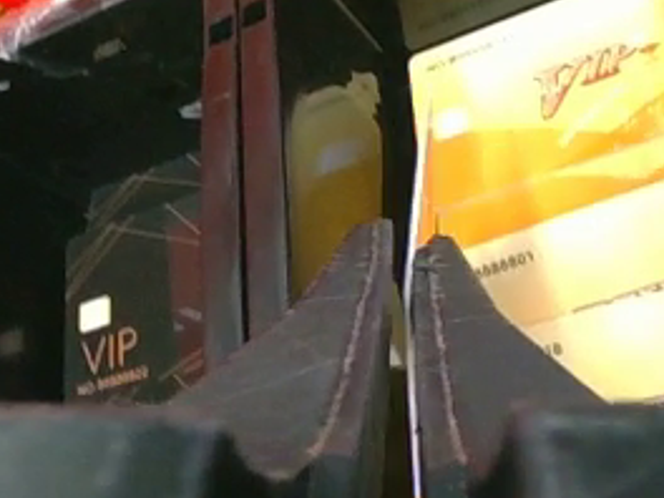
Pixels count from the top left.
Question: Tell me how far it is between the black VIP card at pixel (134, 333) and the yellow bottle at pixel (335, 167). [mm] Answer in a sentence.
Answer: The vector from the black VIP card at pixel (134, 333) to the yellow bottle at pixel (335, 167) has a length of 94 mm.

